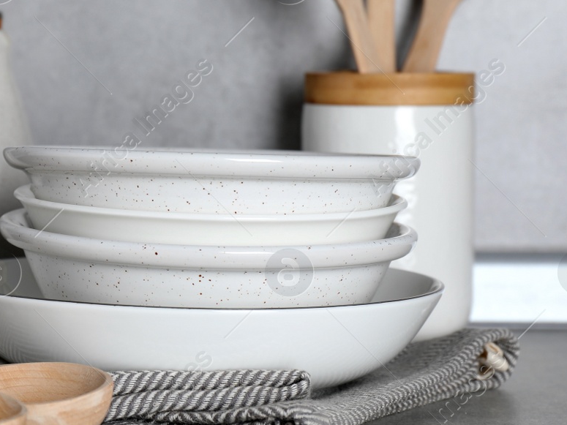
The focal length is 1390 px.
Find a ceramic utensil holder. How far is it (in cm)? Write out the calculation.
Position in the image: (423, 137)
Edge pixels: (367, 74), (468, 320)
Span in the image = √((468 - 367)² + (320 - 74)²) = 266 px
Real span ≈ 14.0 cm
Distance from the camera = focal length × real span / span in the image = 1390 × 14.0 / 266 = 73.2 cm
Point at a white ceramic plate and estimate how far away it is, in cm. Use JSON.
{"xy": [190, 329], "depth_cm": 56.3}
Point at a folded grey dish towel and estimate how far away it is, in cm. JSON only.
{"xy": [172, 398], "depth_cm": 56.3}
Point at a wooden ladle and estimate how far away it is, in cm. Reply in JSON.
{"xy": [30, 382], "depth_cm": 57.0}
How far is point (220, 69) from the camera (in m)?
0.822
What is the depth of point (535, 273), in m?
0.818
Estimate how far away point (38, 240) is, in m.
0.588
